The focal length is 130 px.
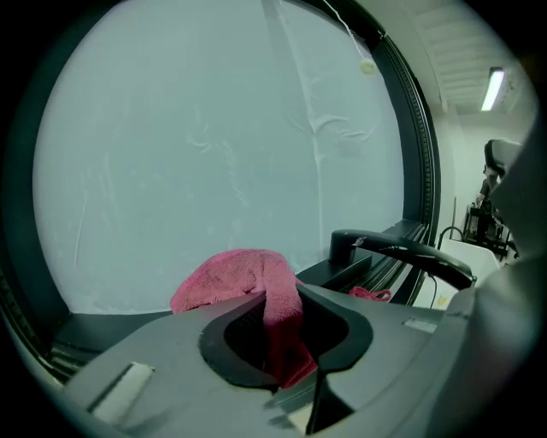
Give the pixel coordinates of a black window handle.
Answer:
[402,251]

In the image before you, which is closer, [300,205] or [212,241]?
[212,241]

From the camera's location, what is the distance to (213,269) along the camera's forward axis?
10.4cm

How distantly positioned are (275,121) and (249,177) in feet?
0.213

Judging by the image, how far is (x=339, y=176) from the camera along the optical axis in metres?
0.160

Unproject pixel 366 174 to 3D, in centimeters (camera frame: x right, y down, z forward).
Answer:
(15.7, -7.9, 18.7)

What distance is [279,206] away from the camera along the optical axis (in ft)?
0.428

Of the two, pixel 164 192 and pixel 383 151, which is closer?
pixel 164 192

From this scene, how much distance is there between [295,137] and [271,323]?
0.170 m

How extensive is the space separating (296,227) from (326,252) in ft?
0.218

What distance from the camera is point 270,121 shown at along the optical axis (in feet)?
0.358

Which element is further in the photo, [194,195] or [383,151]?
[383,151]

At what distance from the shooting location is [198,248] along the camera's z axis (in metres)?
0.105

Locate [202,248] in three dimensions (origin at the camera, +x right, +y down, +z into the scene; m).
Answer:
(-0.064, 0.026, 0.106)

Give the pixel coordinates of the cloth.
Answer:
(255, 287)

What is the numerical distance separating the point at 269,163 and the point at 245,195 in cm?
3.9

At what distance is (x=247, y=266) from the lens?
0.342 ft

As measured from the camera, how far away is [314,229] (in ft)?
0.509

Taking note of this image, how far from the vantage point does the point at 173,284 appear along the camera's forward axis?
0.321 ft
